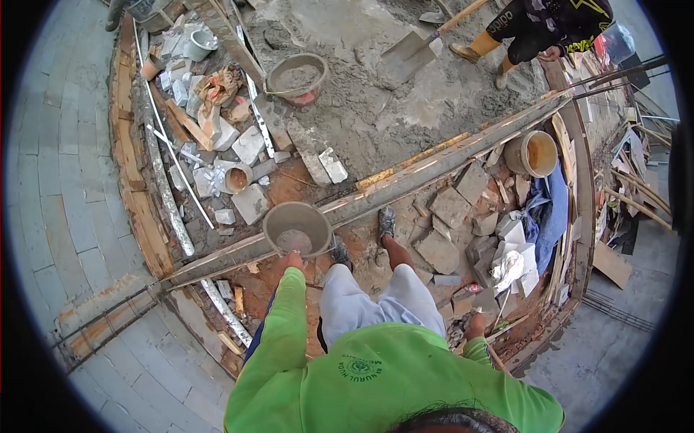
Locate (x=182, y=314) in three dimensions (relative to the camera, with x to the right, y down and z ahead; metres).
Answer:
(-1.089, 0.878, 0.956)

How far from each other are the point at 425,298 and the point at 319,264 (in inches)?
31.21

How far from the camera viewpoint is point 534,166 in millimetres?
1206

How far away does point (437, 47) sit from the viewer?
52.48 inches

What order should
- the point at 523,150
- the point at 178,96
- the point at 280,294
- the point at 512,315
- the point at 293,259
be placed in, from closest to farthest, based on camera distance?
the point at 280,294 → the point at 293,259 → the point at 523,150 → the point at 178,96 → the point at 512,315

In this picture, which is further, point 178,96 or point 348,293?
point 178,96

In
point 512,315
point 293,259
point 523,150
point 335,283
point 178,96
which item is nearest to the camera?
point 293,259

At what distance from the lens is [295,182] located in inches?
51.22

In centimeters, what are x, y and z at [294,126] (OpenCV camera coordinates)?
(-27.5, -29.3, 112.0)

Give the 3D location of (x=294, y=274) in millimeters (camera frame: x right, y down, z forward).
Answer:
(-139, 241, 531)

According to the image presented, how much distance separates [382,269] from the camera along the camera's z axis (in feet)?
4.23

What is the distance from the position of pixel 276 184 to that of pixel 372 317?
38.53 inches

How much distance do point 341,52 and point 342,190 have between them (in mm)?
895

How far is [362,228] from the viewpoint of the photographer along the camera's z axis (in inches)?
50.72

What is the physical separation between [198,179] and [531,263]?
2.39m

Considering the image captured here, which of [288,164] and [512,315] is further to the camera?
[512,315]

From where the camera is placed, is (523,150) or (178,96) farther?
(178,96)

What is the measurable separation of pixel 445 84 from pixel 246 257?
5.465 ft

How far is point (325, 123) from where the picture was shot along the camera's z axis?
1.18 m

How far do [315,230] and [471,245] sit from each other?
1129 millimetres

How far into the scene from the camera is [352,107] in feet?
4.19

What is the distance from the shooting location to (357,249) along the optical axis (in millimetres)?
1309

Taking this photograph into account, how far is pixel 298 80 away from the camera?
3.270 feet
